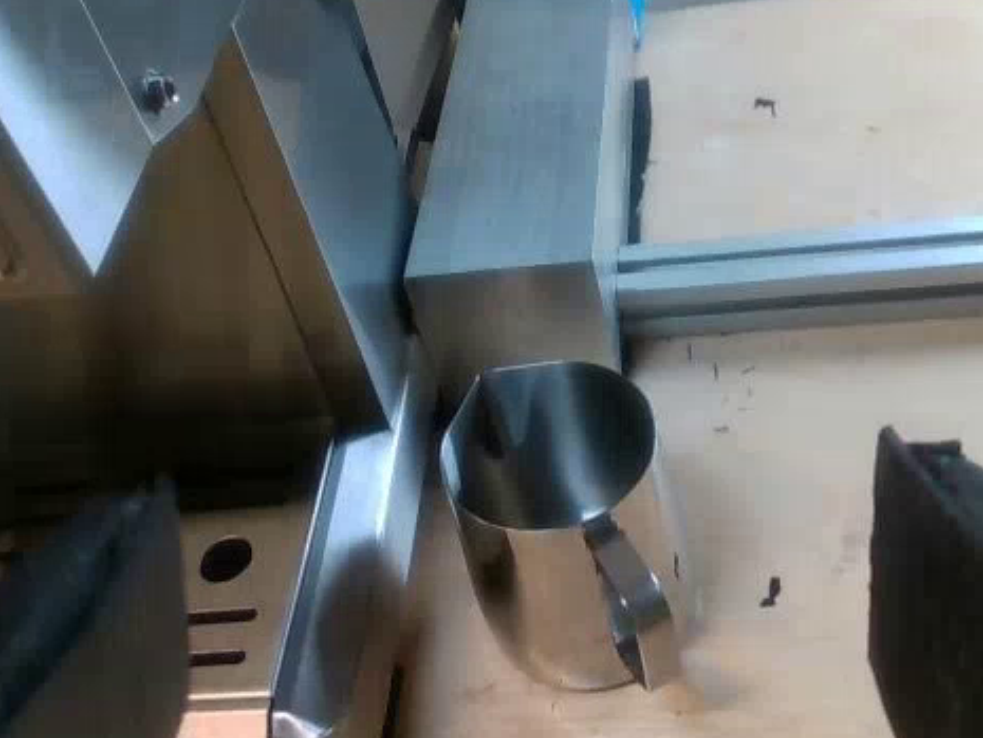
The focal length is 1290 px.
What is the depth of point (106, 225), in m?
0.301
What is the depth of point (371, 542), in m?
0.443
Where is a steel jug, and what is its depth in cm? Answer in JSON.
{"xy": [538, 595], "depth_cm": 40.8}
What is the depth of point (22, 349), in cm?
47.8
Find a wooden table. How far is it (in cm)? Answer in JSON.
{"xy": [865, 85], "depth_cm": 64.9}
